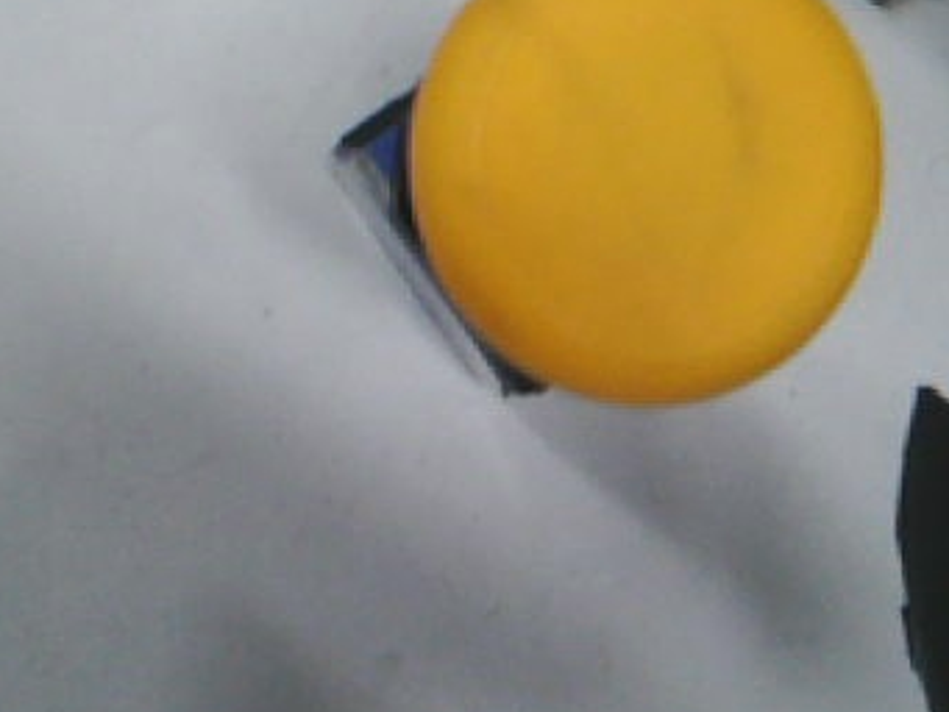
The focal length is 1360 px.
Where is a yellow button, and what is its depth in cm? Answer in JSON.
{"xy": [647, 140], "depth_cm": 10.7}
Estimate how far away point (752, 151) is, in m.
0.108
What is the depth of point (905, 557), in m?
0.105
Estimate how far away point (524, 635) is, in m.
0.177
